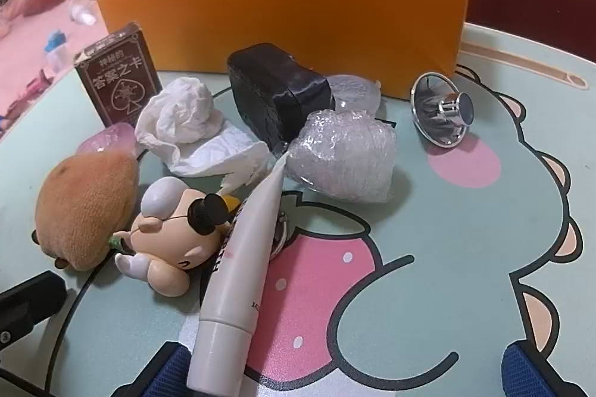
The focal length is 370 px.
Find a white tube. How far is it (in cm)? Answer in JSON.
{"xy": [233, 296], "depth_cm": 10.5}
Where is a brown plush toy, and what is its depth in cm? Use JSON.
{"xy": [87, 196], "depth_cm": 11.5}
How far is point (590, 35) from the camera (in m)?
0.642
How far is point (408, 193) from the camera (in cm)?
15.3
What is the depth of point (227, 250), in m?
0.113
